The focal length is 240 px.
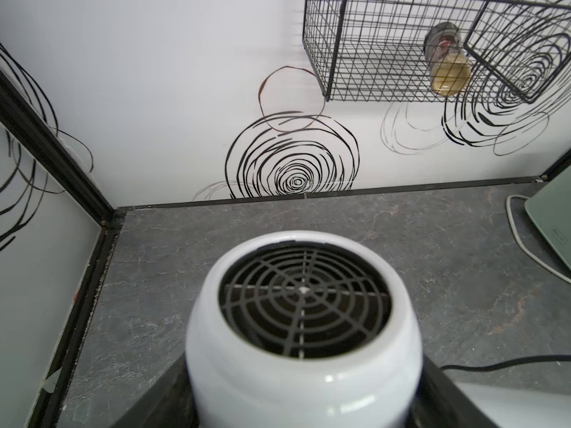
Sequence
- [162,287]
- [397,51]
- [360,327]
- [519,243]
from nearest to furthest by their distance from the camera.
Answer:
[360,327]
[397,51]
[162,287]
[519,243]

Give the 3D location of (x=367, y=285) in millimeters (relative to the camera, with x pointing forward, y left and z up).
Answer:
(78, -28, -22)

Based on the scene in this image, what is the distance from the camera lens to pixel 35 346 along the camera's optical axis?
392 millimetres

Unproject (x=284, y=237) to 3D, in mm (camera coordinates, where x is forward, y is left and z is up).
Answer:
(94, 0, -9)

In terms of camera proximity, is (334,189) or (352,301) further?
(334,189)

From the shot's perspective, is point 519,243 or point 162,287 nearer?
point 162,287

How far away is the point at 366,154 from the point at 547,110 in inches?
16.66

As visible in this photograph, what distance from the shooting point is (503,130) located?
0.54m

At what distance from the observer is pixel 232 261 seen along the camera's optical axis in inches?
3.27

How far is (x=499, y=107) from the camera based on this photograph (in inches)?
19.56

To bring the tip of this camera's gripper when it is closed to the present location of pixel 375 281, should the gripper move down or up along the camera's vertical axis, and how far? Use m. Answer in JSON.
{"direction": "up", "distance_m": 0.030}

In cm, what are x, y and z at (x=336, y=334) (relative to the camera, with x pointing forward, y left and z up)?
(6.3, -1.4, -3.0)

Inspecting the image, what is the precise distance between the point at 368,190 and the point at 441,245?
207 millimetres

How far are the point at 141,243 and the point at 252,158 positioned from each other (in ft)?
0.90

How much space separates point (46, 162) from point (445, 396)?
1.950 ft

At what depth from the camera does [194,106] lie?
1.398 ft

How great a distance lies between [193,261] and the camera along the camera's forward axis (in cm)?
47.2

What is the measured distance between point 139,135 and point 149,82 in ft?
0.33

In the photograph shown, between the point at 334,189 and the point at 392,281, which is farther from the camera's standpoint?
the point at 334,189

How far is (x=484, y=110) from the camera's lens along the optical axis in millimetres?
498

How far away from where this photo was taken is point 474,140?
1.821 ft

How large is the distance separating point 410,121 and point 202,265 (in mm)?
512

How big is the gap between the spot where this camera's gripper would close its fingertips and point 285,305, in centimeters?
3.5

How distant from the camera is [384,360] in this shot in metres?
0.06

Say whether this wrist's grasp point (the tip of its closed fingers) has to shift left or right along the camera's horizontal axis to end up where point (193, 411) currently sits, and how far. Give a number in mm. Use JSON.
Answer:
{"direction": "left", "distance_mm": 35}

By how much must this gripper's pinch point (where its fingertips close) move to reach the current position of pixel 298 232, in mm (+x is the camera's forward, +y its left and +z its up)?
(2, 1, 44)

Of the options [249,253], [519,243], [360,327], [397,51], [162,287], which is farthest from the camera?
[519,243]
